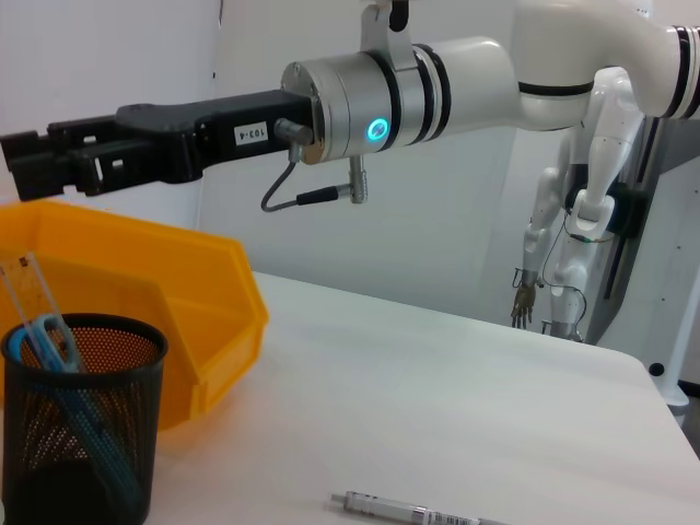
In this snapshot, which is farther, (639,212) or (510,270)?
(510,270)

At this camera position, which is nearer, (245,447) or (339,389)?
(245,447)

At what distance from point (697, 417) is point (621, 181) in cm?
122.8

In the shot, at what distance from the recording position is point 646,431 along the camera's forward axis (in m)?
0.609

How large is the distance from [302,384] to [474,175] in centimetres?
42.0

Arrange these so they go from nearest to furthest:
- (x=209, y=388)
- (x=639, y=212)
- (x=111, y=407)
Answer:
1. (x=111, y=407)
2. (x=209, y=388)
3. (x=639, y=212)

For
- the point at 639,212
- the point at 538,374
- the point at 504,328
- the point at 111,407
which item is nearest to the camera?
the point at 111,407

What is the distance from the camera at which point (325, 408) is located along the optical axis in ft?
1.811

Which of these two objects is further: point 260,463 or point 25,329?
point 260,463

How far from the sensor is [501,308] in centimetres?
282.6

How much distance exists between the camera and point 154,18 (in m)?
0.721

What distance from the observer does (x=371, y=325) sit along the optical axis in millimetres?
765

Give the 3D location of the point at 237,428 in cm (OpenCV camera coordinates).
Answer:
(-7.8, 12.2, 49.9)

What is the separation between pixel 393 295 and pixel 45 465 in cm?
63.7

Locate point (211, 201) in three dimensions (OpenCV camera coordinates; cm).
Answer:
(-18.5, -9.0, 94.3)

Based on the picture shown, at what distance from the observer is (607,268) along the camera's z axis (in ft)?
6.761

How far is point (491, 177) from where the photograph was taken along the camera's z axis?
2.868 ft

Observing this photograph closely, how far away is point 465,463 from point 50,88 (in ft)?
1.512

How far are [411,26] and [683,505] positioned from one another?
0.616 meters

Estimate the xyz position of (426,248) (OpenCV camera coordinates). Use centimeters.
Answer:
(11.4, -2.2, 91.0)

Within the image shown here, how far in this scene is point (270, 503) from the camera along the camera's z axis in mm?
419

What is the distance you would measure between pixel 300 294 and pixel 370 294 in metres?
0.140

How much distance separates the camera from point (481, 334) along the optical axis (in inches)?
31.30
